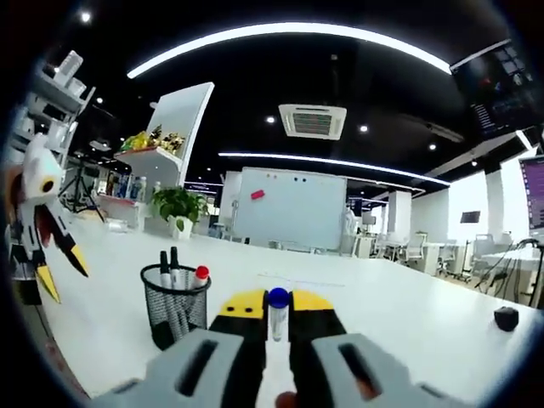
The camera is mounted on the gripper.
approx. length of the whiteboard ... 875 mm
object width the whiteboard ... 580 mm
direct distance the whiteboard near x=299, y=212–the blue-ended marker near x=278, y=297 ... 1323 mm
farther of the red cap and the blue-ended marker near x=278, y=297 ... The red cap
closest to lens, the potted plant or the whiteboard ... The potted plant
